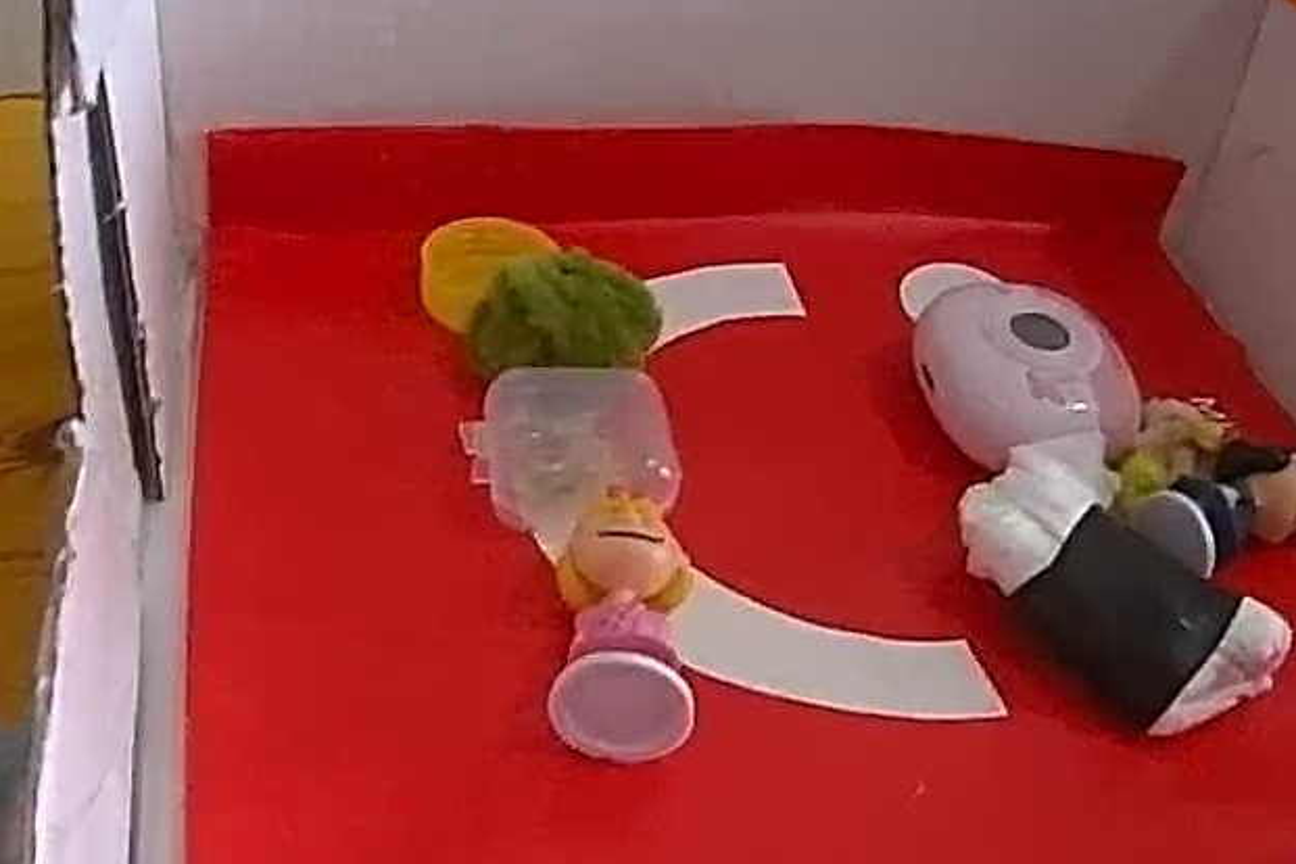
Swinging the camera left or right would put the pale pink round toy at pixel (1019,368) farther from the centre of view. Which is it?
Answer:
left
If the pale pink round toy at pixel (1019,368) were nudged slightly leftward in the image, would it get farther sideways from the green fuzzy toy at pixel (570,316)?
Answer:
no
Interpolating halfway from the white curved strip at pixel (810,650) toward the green fuzzy toy at pixel (570,316), is the new point to the right or left of where you started?
Answer:
left
